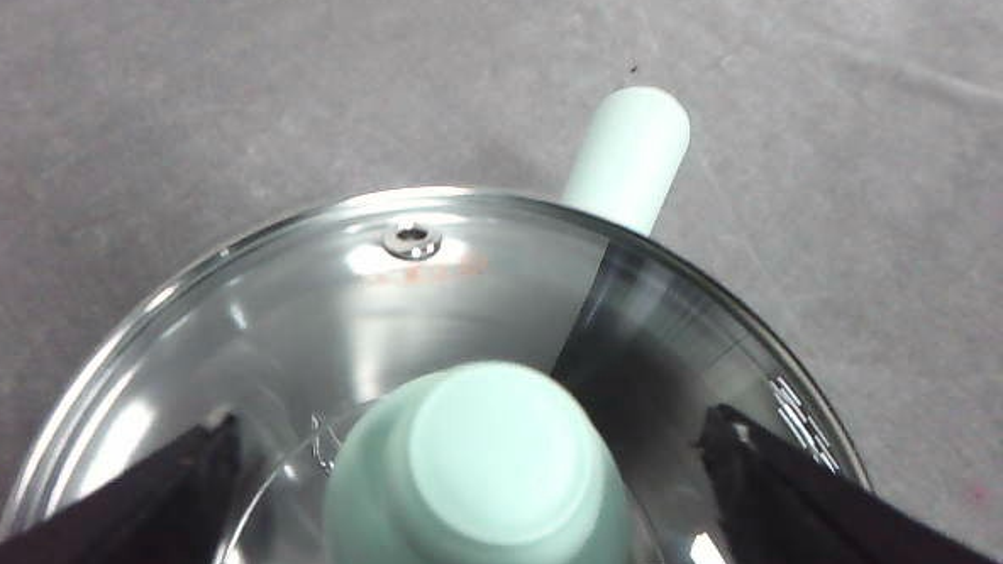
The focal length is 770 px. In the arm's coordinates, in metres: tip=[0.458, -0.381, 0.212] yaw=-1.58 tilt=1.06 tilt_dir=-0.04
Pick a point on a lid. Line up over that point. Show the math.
Lid: pixel (349, 298)
Where the gripper would land: (479, 432)
Gap right in the image ≈ -0.027 m
Gap up in the image ≈ 0.047 m
Image right, in the arm's axes = (cos(yaw), sin(yaw)) = (cos(-1.58), sin(-1.58)) = (-0.009, -1.000)
Image up, in the arm's axes = (-sin(yaw), cos(yaw)) = (1.000, -0.009)
Move = gap right × image right + gap up × image up = -0.027 × (-0.009, -1.000) + 0.047 × (1.000, -0.009) = (0.047, 0.027) m
Goal = tip + move = (0.458, -0.381) + (0.047, 0.027) = (0.505, -0.354) m
Distance to move = √(0.047² + 0.027²) = 0.054 m
Lined up before the move (within 0.02 m)? 0.054 ≥ 0.02, so no
